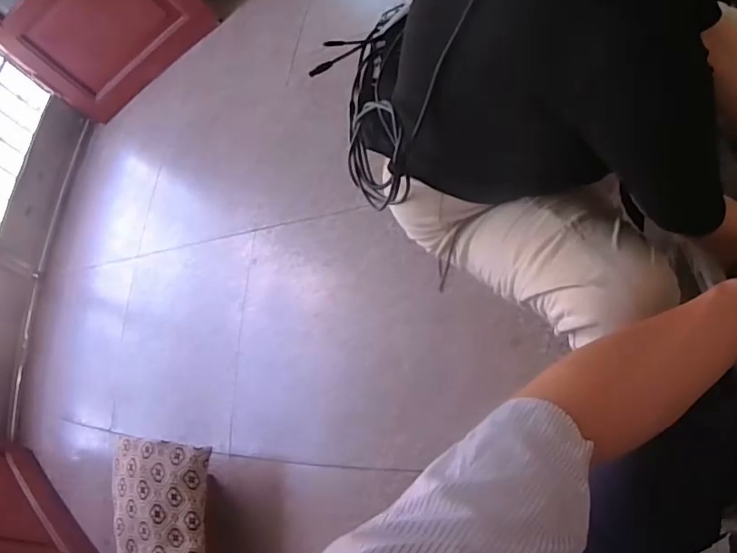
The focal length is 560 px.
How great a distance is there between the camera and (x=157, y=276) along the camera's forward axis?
172.6cm

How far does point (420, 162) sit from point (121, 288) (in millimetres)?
1528

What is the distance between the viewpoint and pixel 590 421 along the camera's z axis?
1.164ft

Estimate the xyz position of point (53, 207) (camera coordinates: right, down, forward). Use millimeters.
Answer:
(-1515, -257, 2327)

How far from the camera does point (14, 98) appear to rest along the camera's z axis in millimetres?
2247

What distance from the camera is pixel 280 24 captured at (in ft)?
6.225

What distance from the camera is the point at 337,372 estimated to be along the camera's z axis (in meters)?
1.243

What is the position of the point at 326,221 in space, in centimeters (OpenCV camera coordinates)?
(-10.8, -13.7, 142.0)

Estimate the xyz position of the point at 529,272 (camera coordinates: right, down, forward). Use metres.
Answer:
(0.171, -0.003, 0.578)

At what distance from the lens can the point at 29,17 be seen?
6.102ft

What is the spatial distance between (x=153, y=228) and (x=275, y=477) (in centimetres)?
99.0

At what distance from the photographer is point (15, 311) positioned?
207.9cm

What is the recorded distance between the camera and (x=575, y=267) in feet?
1.701

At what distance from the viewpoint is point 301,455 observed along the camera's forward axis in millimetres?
1242
